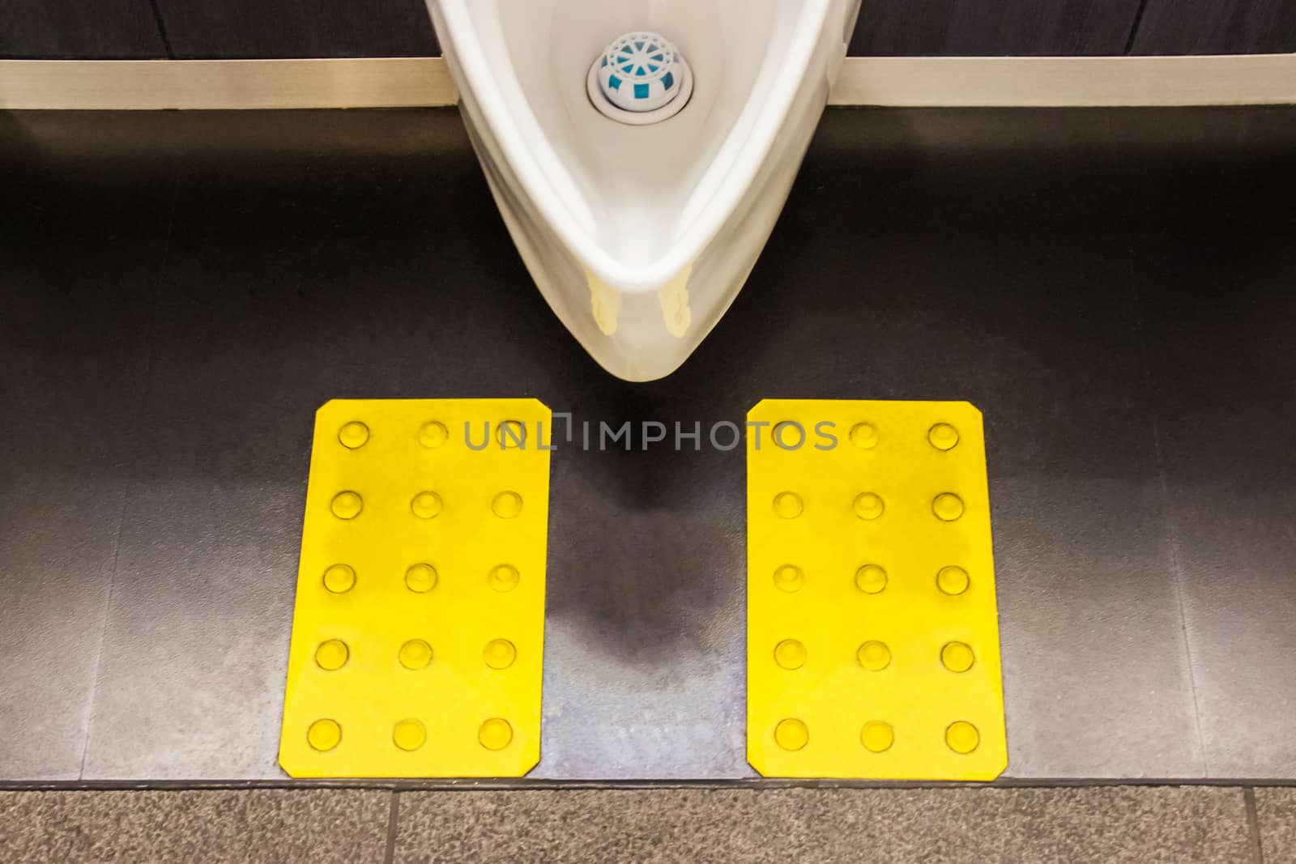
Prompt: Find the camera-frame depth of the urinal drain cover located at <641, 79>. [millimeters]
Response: 1138 mm.

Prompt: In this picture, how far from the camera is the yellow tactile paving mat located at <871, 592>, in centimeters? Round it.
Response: 130 cm.

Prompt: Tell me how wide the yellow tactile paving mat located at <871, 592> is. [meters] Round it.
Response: 0.20 m.

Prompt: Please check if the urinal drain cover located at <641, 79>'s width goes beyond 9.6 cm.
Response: No.

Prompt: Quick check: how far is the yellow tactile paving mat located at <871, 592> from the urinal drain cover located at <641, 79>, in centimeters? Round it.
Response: 46 cm.

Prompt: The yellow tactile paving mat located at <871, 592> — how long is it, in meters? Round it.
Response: 0.31 m.

